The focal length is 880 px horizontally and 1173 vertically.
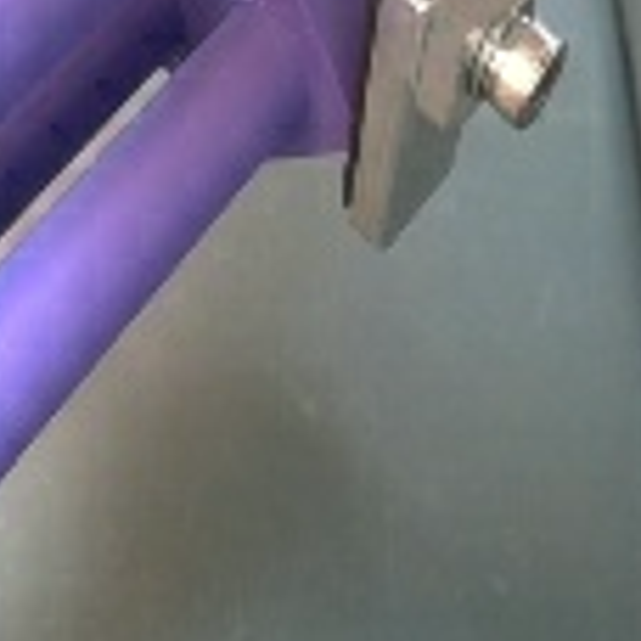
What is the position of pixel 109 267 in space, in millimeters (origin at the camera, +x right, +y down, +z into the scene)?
(-26, -5, 106)

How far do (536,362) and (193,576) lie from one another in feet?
0.31

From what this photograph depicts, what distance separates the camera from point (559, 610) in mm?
207

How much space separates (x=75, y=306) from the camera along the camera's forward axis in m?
0.10

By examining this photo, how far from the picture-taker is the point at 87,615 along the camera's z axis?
19.7cm

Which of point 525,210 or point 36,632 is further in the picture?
point 525,210

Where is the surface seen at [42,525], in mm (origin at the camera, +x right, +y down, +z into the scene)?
(-65, 36, 203)

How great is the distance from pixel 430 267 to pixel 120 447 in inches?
3.49

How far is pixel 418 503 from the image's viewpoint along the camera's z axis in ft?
0.70

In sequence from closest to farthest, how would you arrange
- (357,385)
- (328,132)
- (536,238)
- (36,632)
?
1. (328,132)
2. (36,632)
3. (357,385)
4. (536,238)

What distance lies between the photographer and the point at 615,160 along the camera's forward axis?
0.26 meters

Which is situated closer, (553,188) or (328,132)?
(328,132)

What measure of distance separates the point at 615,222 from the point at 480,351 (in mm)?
51

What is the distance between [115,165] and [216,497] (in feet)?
0.36

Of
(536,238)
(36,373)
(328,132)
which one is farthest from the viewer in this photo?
(536,238)

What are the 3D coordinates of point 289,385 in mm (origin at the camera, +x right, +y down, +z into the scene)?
(-8, 12, 223)

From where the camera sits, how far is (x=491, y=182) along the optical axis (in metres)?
0.25

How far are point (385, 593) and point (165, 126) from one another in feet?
0.39

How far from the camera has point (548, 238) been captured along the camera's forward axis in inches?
9.68

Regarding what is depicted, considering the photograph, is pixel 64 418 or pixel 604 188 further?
pixel 604 188

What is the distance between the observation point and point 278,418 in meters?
0.22

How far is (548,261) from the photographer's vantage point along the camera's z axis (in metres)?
0.24

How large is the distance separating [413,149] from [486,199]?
0.13 metres
